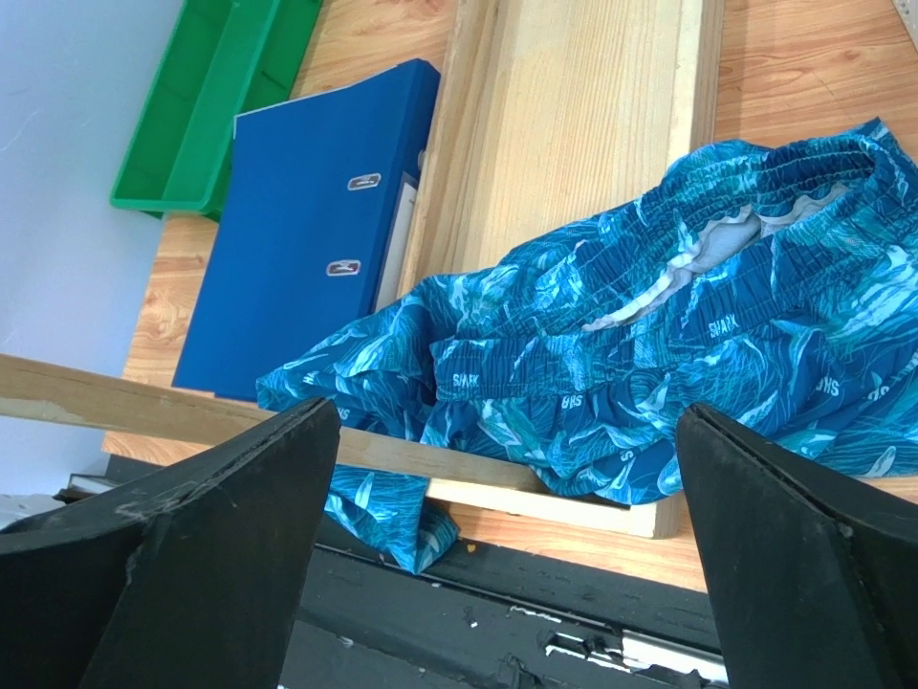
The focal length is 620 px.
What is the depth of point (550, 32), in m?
0.569
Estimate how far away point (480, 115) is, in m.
0.579
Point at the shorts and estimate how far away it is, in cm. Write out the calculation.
Pixel: (705, 344)
Edges: (618, 207), (652, 503)
Size in pixels = sqrt((652 - 618)^2 + (503 - 207)^2) = 298 px
Actual size: about 17.5 cm
Distance = focal length * actual size / size in pixels = 620 * 17.5 / 298 = 36.4 cm
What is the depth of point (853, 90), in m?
0.417
